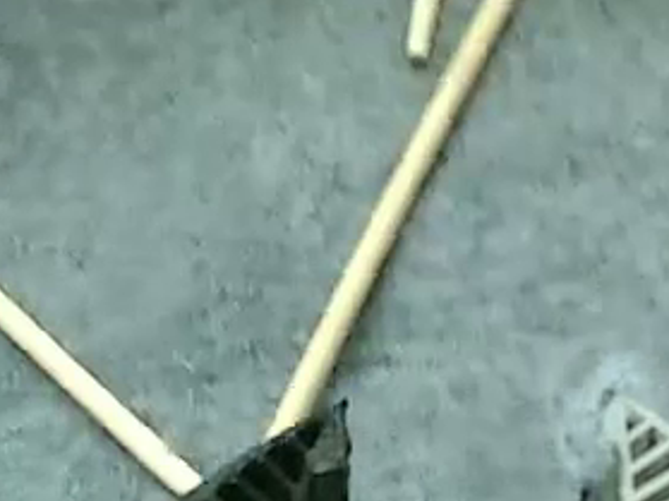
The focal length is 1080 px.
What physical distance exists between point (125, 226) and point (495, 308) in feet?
0.266

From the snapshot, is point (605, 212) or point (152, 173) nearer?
point (605, 212)

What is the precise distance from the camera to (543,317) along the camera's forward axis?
205 mm

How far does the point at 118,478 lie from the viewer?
21.9 cm

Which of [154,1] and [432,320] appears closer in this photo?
[432,320]

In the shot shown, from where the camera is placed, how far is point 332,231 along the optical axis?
22.1 centimetres

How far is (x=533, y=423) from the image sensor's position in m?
0.201

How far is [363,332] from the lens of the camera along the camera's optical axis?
21.4 centimetres

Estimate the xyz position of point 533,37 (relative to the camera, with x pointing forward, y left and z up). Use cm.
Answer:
(22.2, -4.1, 4.4)

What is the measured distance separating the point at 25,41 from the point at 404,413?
0.124 metres

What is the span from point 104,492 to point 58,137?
7.9 centimetres

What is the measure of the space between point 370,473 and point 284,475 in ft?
0.283

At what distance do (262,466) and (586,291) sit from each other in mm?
101

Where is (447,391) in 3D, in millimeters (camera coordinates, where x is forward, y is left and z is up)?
(206, -22, -27)

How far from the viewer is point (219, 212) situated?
0.751 feet

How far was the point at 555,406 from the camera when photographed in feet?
0.657

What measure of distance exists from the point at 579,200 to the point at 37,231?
0.116m

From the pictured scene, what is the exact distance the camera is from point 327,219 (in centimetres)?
22.2

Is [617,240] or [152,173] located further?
[152,173]

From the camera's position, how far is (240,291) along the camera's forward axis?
8.76 inches

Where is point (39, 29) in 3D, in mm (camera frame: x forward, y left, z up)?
(254, 67, 50)
